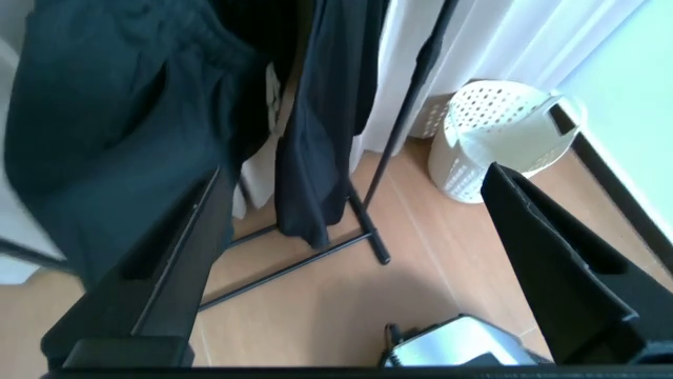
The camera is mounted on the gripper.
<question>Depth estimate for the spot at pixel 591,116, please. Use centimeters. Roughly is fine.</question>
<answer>Looks like 138 cm.</answer>
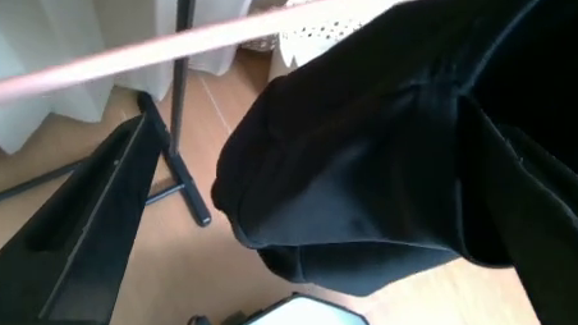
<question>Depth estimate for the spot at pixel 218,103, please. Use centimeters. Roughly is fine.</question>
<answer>Looks like 121 cm.</answer>
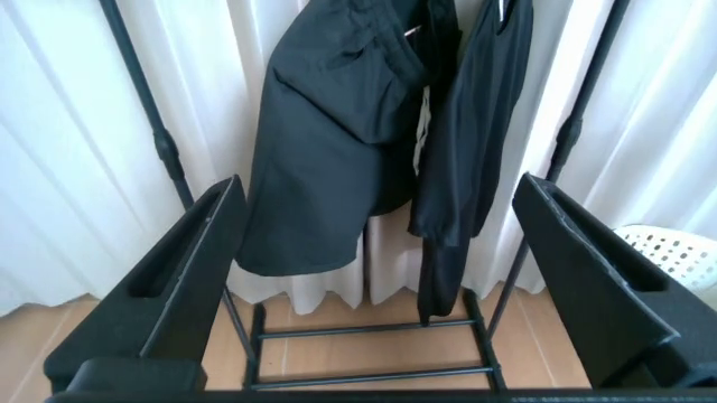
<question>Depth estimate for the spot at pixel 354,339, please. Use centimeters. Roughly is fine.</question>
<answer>Looks like 122 cm.</answer>
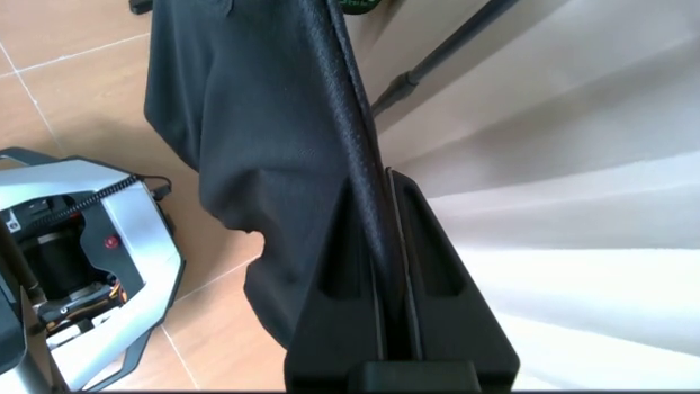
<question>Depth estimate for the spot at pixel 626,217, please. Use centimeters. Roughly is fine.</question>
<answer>Looks like 55 cm.</answer>
